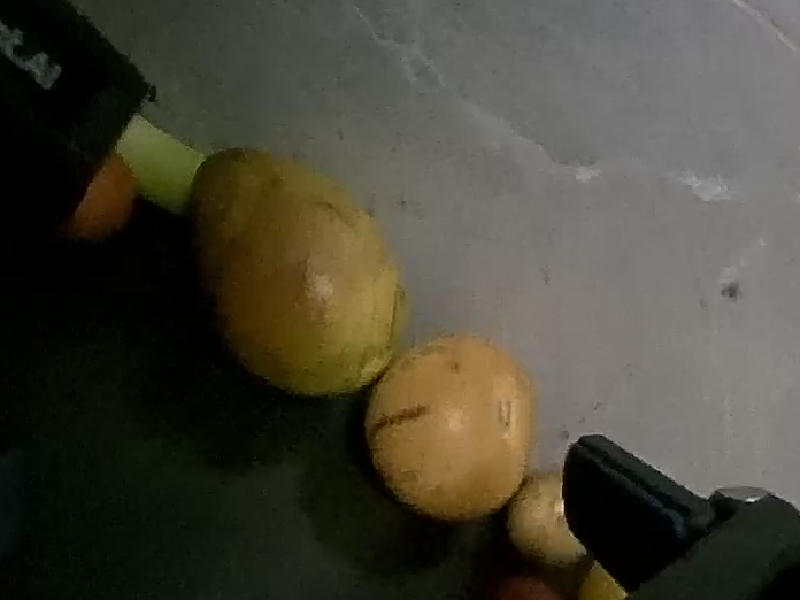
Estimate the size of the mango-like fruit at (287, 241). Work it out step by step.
True size ≈ 6.5 cm
Edges: (256, 150), (340, 395)
Size in the image = √((340 - 256)² + (395 - 150)²) = 259 px
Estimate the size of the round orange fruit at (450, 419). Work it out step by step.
True size ≈ 4.6 cm
Edges: (450, 336), (450, 522)
Size in the image = 522 - 336 = 186 px
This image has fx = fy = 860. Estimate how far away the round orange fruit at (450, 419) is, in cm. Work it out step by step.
Depth = focal length × true size / size in the image = 860 × 4.6 / 186 = 21.3 cm
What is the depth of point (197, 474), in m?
0.198
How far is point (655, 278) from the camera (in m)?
0.196
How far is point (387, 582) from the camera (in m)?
0.196
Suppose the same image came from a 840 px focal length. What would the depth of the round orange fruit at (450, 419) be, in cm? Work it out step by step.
Depth = focal length × true size / size in the image = 840 × 4.6 / 186 = 20.8 cm
